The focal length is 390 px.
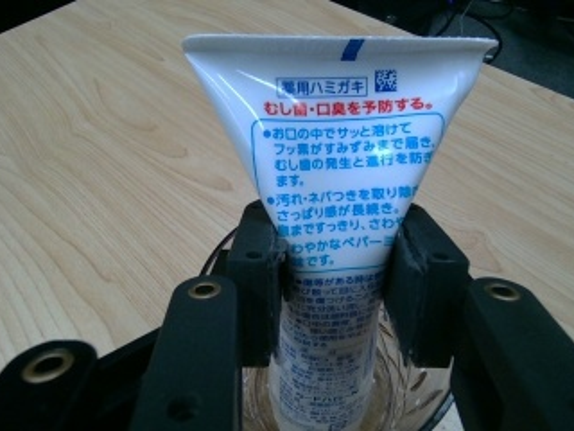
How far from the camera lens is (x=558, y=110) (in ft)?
0.951

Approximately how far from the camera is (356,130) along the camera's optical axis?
0.264 ft

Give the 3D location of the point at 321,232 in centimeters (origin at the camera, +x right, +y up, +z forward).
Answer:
(0.8, -0.4, 8.5)

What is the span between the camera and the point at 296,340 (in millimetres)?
94

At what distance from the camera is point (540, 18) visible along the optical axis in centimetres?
140.9

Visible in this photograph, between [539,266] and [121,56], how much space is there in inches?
15.13

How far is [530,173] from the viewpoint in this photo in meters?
0.257

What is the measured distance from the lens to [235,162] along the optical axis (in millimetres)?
282

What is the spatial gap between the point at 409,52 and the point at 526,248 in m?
0.195

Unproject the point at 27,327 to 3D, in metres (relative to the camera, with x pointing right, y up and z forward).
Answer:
(-0.144, -0.062, 0.220)

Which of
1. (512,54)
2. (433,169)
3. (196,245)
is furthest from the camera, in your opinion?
(512,54)

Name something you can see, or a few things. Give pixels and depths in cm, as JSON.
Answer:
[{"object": "tube", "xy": [341, 135], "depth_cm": 8.1}]

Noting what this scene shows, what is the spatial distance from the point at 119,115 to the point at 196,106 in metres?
0.064

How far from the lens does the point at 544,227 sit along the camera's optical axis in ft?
0.762

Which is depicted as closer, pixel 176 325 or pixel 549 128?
pixel 176 325

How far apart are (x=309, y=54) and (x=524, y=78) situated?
1566 millimetres

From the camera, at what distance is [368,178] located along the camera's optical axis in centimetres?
8.3

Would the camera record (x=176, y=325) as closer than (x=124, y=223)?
Yes
